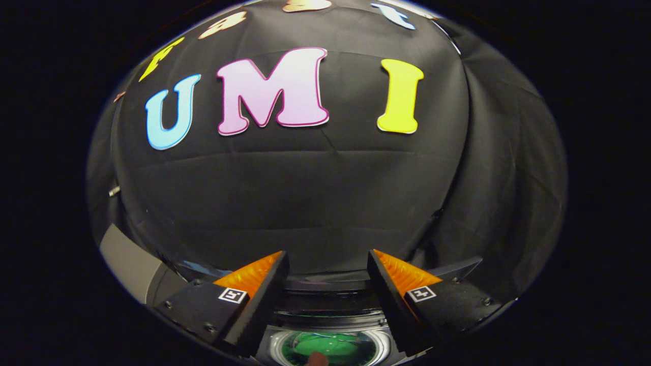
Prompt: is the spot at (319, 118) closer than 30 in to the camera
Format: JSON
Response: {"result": true}

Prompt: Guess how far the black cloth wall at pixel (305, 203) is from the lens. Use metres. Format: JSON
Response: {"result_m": 0.555}

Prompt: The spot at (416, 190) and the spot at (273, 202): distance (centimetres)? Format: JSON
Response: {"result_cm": 52.3}

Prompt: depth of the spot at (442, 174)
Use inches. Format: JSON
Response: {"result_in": 21.5}

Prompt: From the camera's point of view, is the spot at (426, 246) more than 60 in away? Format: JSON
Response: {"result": false}

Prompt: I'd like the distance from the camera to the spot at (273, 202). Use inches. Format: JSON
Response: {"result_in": 21.3}

